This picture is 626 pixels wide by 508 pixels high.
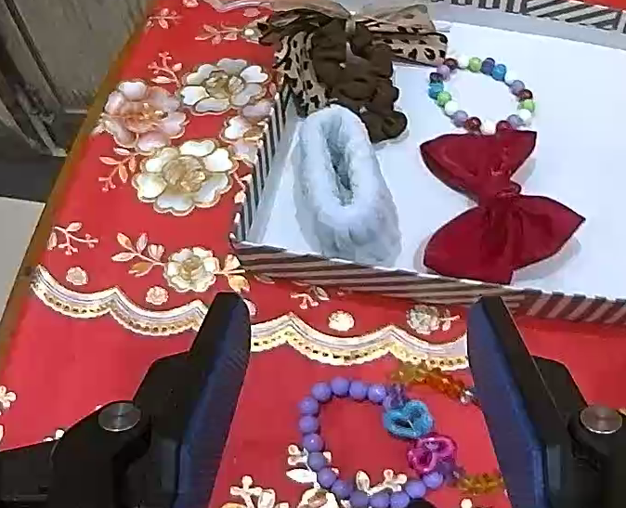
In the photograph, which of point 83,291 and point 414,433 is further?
point 83,291

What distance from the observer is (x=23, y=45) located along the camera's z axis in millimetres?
1093

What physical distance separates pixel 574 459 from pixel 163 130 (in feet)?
1.107

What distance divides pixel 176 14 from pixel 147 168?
141 millimetres

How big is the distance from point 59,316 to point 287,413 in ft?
0.450

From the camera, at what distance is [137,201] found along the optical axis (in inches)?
13.29

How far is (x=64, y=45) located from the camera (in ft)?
3.579

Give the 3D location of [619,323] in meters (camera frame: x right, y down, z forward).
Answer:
(0.159, 0.041, 0.269)

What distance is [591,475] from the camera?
2.82 inches

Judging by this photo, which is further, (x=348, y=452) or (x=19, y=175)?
(x=19, y=175)

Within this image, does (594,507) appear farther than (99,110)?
No

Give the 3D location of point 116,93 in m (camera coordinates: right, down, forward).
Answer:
(-0.136, -0.106, 0.365)

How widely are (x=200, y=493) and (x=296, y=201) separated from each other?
9.95 inches

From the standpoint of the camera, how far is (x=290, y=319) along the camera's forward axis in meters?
0.298

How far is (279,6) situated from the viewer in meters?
0.320

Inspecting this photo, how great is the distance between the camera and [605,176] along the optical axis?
12.51 inches

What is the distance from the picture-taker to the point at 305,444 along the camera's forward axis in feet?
0.854
